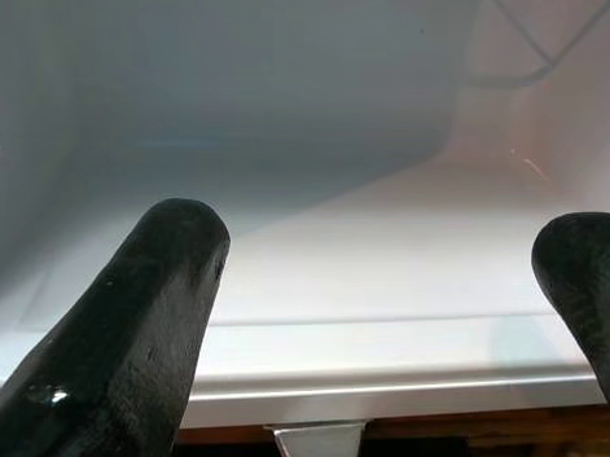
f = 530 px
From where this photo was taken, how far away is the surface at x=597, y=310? 0.081 metres
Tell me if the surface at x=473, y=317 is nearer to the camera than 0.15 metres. No
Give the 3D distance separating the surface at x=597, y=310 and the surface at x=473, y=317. 0.160 metres
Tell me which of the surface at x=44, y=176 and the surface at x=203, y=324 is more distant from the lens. The surface at x=44, y=176
